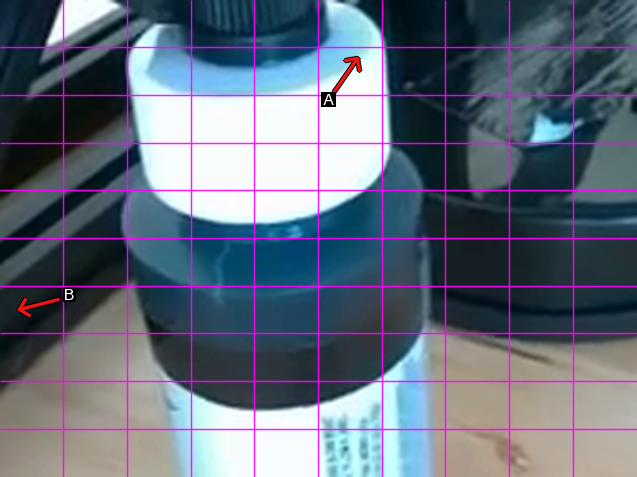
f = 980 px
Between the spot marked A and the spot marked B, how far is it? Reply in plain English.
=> The distance is about 12.9 centimetres.
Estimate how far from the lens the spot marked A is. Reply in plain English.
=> I'd estimate 10.4 centimetres.
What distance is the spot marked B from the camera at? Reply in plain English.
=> The spot marked B sits about 21.1 centimetres away.
